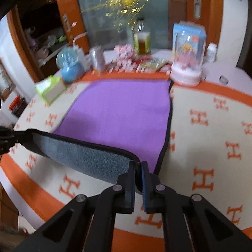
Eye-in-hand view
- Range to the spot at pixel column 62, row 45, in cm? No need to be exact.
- Looks like 127cm.
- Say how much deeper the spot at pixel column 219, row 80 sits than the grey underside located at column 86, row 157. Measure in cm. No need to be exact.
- The spot at pixel column 219, row 80 is 18cm farther back.
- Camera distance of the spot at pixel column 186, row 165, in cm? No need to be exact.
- About 19cm.
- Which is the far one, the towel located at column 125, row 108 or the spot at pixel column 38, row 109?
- The spot at pixel column 38, row 109 is the farther one.
